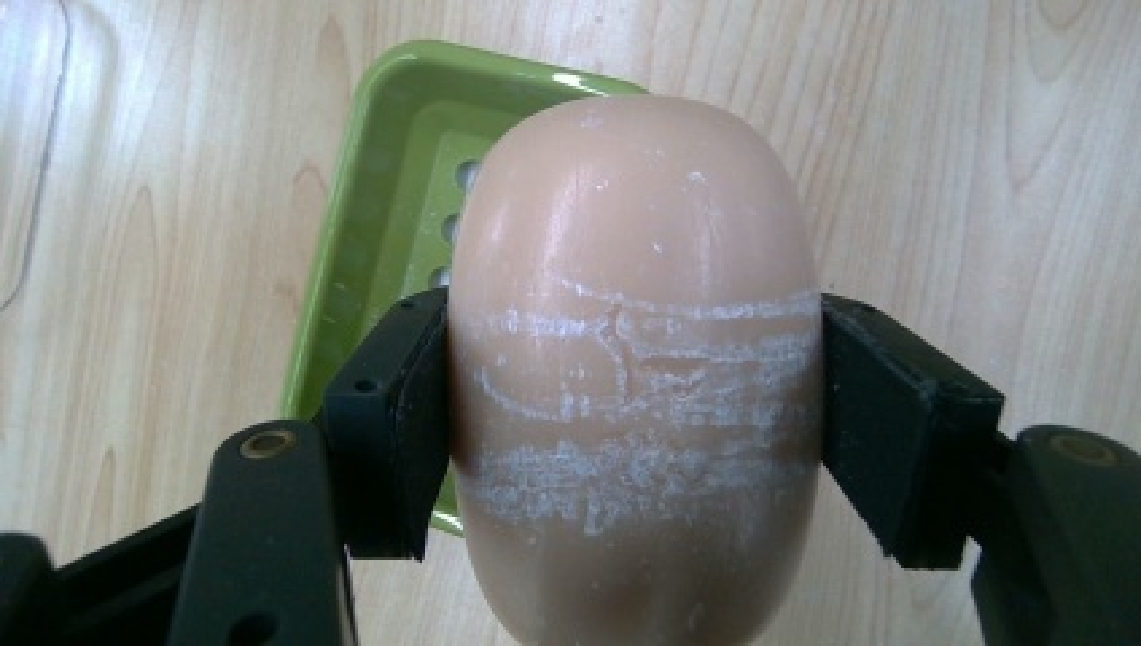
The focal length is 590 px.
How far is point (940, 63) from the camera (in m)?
0.169
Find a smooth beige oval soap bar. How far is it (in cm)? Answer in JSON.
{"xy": [636, 305], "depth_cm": 6.7}
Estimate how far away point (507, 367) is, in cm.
7.0
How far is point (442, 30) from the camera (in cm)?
19.0
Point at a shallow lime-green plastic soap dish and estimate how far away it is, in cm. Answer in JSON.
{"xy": [442, 98], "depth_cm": 16.3}
